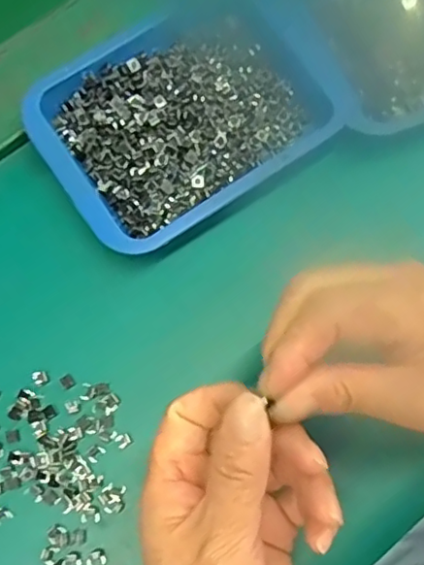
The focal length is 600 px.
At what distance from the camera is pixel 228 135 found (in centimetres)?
35.0

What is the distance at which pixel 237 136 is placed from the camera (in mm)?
350

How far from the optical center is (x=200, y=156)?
0.348 m

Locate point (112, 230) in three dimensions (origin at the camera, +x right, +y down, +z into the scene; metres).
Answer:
(-0.052, -0.026, 0.322)

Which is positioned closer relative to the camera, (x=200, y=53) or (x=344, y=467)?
(x=344, y=467)

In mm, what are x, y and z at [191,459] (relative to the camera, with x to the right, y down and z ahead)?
(-8, 72, 236)

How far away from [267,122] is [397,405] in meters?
0.193

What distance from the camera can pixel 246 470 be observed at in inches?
8.37

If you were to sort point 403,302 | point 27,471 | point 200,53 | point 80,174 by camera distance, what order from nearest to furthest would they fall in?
point 403,302, point 27,471, point 80,174, point 200,53

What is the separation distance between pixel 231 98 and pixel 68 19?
0.120 m

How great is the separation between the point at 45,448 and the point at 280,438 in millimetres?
137

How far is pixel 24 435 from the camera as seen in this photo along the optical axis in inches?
12.16

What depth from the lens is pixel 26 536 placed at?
29.1 centimetres

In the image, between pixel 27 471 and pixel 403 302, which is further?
pixel 27 471

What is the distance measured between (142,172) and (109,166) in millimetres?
20

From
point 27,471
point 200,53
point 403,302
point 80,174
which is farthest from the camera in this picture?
point 200,53

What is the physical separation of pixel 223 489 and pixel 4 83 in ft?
0.909

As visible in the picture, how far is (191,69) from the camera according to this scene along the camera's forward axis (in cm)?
36.4

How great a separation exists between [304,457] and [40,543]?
0.150 metres

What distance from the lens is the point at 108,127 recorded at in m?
0.353

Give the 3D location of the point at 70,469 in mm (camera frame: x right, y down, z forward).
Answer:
(-73, 96, 301)

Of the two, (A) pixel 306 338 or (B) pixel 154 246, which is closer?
(A) pixel 306 338

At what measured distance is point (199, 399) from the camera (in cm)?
24.4
